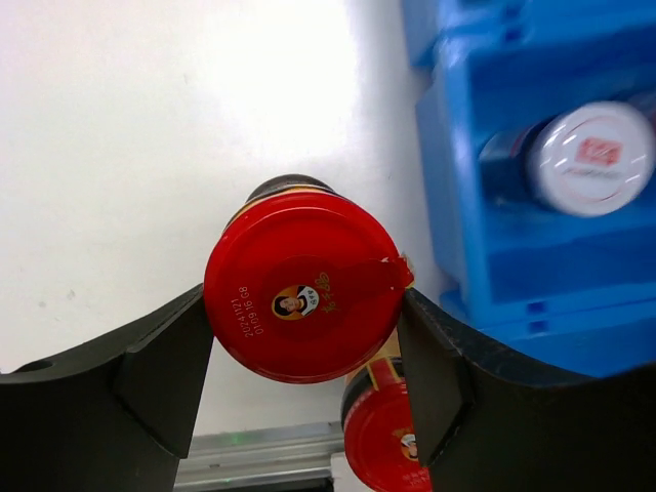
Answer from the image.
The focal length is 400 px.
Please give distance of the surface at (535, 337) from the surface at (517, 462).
Around 18.3 centimeters, point to point.
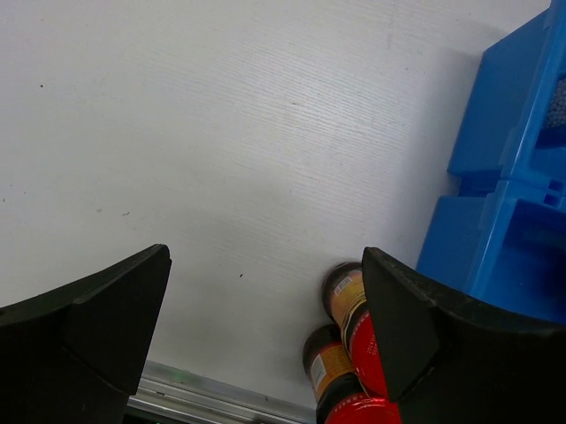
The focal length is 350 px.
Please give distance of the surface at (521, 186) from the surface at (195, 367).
Around 33.5 centimeters, point to point.
